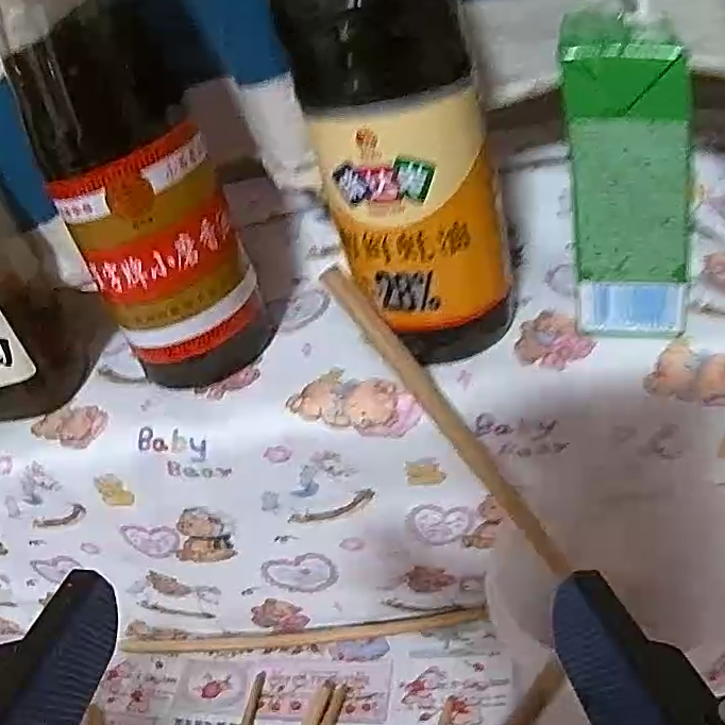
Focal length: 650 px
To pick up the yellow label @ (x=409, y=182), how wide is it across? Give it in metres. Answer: about 0.054 metres
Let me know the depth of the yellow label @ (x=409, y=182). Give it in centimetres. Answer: about 19.2 centimetres
